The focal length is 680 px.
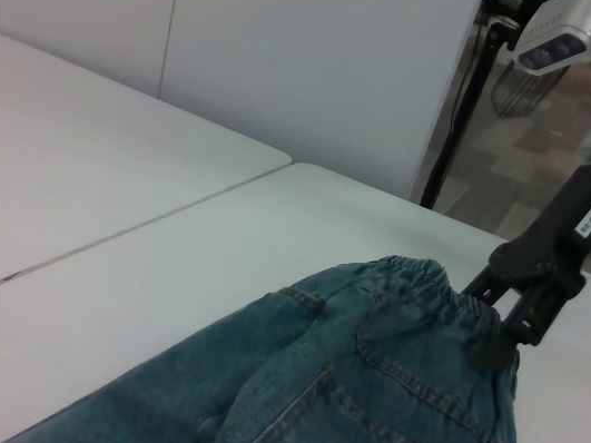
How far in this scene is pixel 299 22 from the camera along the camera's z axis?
34.16 inches

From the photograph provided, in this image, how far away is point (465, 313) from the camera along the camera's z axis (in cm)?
48.0

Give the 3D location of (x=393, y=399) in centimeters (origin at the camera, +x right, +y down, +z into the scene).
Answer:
(5.8, 10.5, 40.1)

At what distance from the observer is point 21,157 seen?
0.638 meters

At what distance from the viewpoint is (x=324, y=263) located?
0.600 meters

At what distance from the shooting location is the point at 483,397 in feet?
1.374

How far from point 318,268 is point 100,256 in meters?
0.186

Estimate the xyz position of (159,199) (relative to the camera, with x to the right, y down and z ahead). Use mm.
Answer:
(-128, -20, 634)

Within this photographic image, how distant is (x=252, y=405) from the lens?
14.24 inches

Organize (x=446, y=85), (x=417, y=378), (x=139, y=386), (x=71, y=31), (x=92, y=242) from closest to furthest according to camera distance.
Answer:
(x=139, y=386)
(x=417, y=378)
(x=92, y=242)
(x=446, y=85)
(x=71, y=31)

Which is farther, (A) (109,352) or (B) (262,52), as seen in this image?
(B) (262,52)

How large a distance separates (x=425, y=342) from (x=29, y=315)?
25.6cm

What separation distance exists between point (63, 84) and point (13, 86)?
0.249 ft

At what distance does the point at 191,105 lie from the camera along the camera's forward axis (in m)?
0.953

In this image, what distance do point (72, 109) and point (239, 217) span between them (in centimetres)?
29.9

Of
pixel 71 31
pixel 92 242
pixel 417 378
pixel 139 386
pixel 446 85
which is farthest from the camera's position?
pixel 71 31

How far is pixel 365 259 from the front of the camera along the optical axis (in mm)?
629

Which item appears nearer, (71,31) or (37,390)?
(37,390)

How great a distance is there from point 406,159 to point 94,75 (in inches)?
18.09

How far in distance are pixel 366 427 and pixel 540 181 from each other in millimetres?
3599

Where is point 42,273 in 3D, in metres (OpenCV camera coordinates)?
(-0.176, 0.036, 0.468)

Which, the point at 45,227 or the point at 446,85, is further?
the point at 446,85

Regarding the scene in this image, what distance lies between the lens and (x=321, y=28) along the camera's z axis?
2.820 ft
